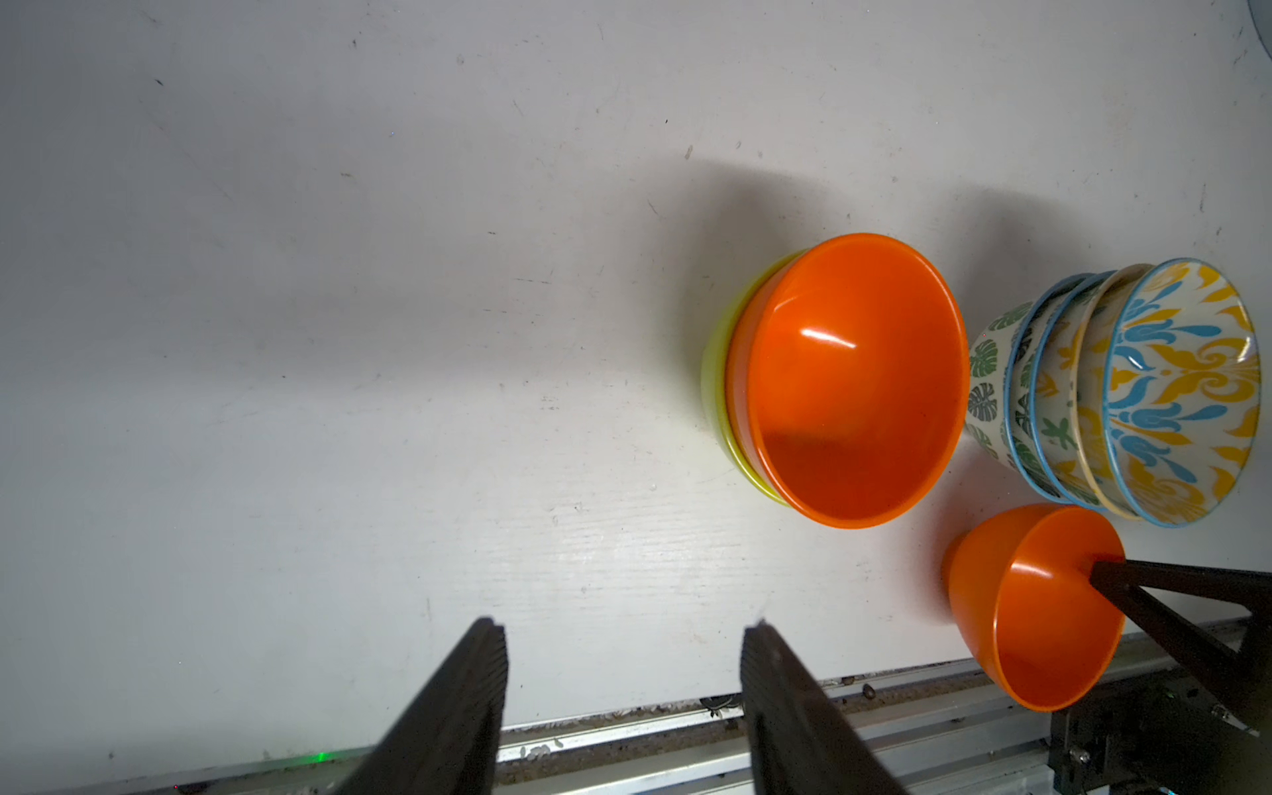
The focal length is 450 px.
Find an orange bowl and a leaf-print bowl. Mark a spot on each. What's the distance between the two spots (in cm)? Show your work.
Orange bowl: pixel (845, 368), depth ≈ 22.6 cm
Leaf-print bowl: pixel (1053, 428), depth ≈ 22.4 cm
Offset in the image plane ≈ 10.8 cm
Depth offset = 22.6 - 22.4 = 0.2 cm
Distance = sqrt(offset in the image plane^2 + depth offset^2) = sqrt(10.8^2 + 0.2^2) = 10.8 cm
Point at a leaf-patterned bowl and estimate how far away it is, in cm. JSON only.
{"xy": [1049, 305], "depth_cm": 23.9}
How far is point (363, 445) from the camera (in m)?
0.202
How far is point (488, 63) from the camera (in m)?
0.208
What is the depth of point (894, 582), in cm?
29.1
